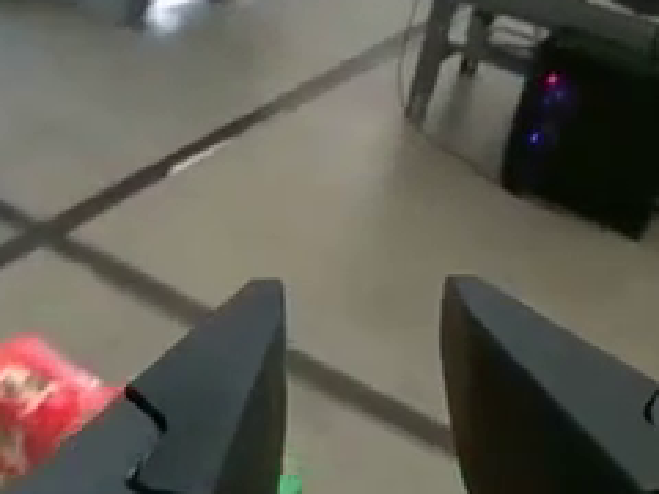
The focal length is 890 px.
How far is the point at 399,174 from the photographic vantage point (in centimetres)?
279.8

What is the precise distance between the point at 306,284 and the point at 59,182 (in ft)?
2.439

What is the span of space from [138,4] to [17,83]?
0.742 meters

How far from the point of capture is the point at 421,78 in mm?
3108

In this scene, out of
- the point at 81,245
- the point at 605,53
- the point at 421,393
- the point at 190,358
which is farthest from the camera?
the point at 605,53

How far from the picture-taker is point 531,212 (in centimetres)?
273.7

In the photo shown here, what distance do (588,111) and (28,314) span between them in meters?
1.657

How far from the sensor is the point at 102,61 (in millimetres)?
3082

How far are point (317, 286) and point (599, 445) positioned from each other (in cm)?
215.3

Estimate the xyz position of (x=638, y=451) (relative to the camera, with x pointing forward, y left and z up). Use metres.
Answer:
(0.067, -0.022, -0.015)

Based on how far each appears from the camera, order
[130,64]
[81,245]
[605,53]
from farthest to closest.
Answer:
1. [130,64]
2. [605,53]
3. [81,245]

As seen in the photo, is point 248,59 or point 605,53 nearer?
point 605,53

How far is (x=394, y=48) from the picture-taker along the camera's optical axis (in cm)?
371.2

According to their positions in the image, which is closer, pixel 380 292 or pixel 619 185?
pixel 380 292

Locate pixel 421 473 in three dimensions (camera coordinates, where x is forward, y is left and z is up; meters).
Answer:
(1.763, -0.174, -0.431)

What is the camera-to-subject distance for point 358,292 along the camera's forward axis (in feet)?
7.314

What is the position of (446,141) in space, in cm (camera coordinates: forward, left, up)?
(305.2, -39.6, 36.5)

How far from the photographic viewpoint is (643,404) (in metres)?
0.074

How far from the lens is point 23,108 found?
8.837ft

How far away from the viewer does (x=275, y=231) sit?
7.820 ft

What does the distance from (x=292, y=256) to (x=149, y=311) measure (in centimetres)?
44.6

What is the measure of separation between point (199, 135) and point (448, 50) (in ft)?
3.097

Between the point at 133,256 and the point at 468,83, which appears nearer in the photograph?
the point at 133,256
